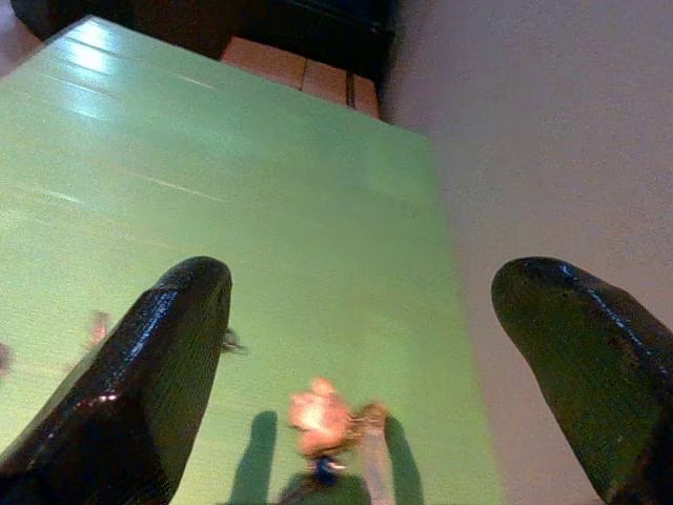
Operator: The orange tag at column 317, row 413 — depth? Reply in plain English.
Robot: Approximately 23.8 centimeters.
Operator: Is the surface at column 528, row 225 nearer than 60 centimeters to the camera or not? True or false?
Robot: True.
Operator: Camera distance of the surface at column 270, row 247? Reply in plain English.
Robot: 33.8 centimeters from the camera.
Operator: Is the surface at column 652, row 178 more remote from the camera than the surface at column 371, row 155? True or false?
Robot: False.
Operator: Is the surface at column 513, row 108 more in the foreground than the surface at column 293, row 468? True or false?
Robot: False.
Operator: How far away from the viewer does the surface at column 281, row 284 sit? Reply in plain English.
Robot: The camera is 31.6 centimeters from the surface at column 281, row 284.
